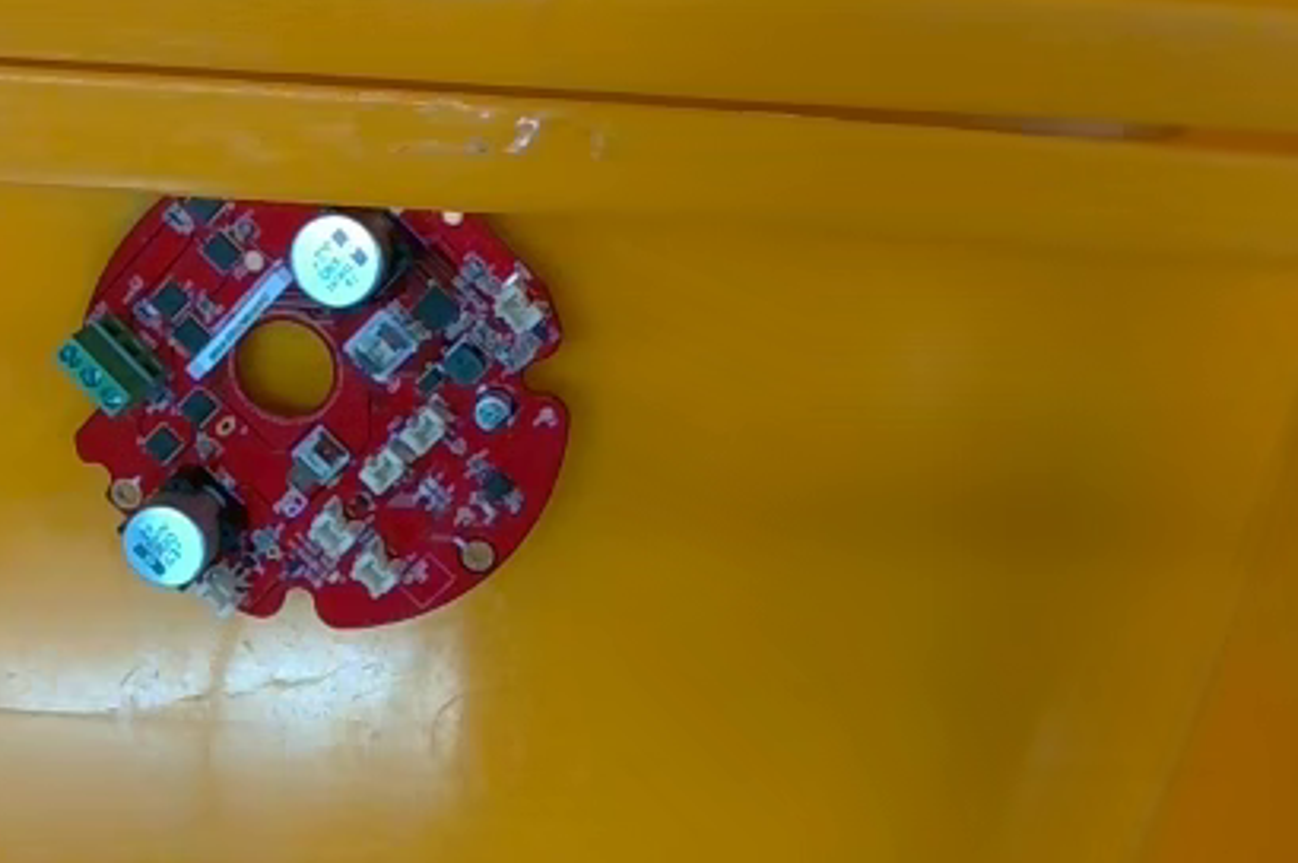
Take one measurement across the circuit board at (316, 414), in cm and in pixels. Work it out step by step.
Physical size ≈ 8.5 cm
Edge pixels: (93, 401), (565, 430)
Apparent size = √((565 − 93)² + (430 − 401)²) = 473 px
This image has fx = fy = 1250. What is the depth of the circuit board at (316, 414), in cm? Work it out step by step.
Distance = focal length × physical size / apparent size = 1250 × 8.5 / 473 = 22.5 cm
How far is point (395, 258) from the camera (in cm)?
21.7
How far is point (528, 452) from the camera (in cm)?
23.1
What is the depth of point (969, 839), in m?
0.288
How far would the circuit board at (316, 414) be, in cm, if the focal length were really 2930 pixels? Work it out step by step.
Distance = focal length × physical size / apparent size = 2930 × 8.5 / 473 = 52.7 cm
